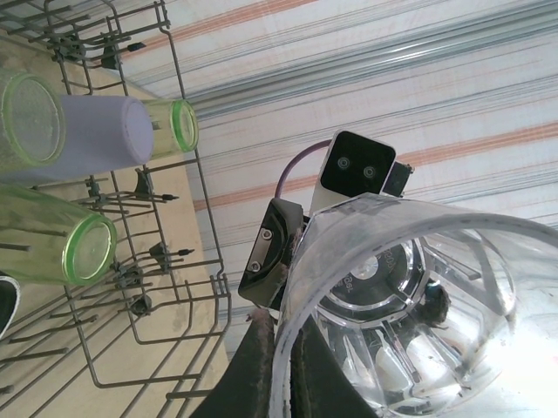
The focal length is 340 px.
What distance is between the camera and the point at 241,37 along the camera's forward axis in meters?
0.614

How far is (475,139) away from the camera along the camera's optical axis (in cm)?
79.1

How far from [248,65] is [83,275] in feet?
1.949

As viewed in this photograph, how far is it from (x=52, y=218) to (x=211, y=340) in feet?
1.885

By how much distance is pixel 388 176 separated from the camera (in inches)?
8.84

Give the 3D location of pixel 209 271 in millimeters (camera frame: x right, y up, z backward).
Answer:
(-174, -171, -899)

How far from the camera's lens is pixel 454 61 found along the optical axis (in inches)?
30.84

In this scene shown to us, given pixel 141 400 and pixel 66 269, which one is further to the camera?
pixel 141 400

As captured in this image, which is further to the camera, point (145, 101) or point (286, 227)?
point (145, 101)

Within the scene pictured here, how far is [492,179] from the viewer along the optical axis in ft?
2.601

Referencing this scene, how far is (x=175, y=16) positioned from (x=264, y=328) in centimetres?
55.2

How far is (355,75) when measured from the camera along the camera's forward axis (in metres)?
0.814

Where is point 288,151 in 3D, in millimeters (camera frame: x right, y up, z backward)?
(32, 140, -854)

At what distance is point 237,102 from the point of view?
2.799ft

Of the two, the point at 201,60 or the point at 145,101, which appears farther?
the point at 201,60

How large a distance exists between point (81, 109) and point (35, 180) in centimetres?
8.1

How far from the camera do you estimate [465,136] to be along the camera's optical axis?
2.606ft
